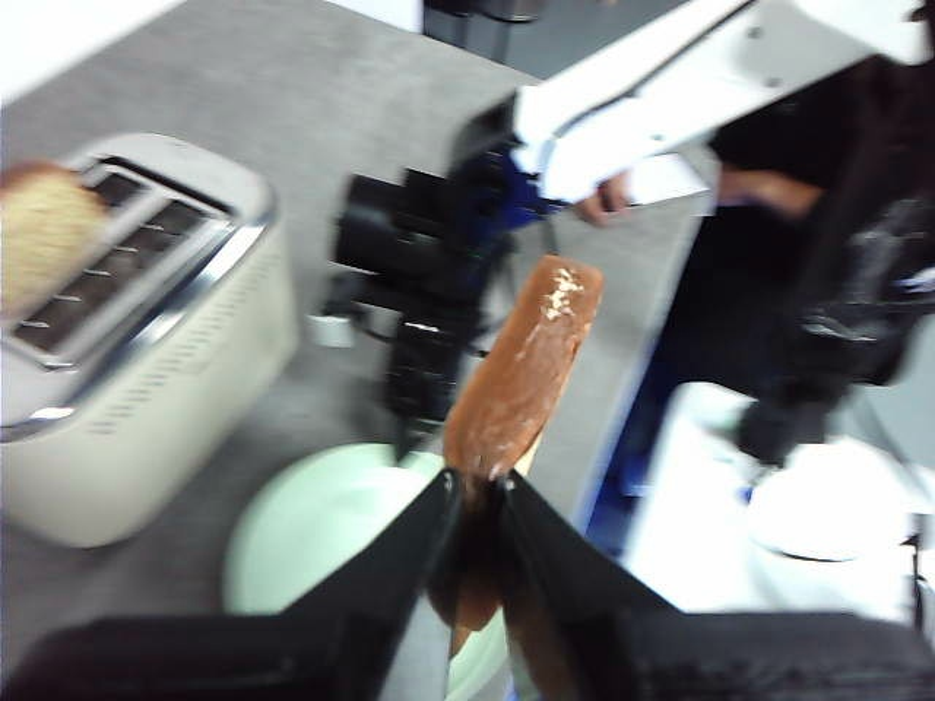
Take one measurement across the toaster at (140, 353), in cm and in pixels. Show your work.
Real size ≈ 29.6 cm
Edge pixels: (71, 545), (213, 154)
Apparent size = √((213 - 71)² + (545 - 154)²) = 416 px
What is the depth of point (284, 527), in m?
0.499
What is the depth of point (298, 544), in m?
0.489
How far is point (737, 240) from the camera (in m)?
1.097
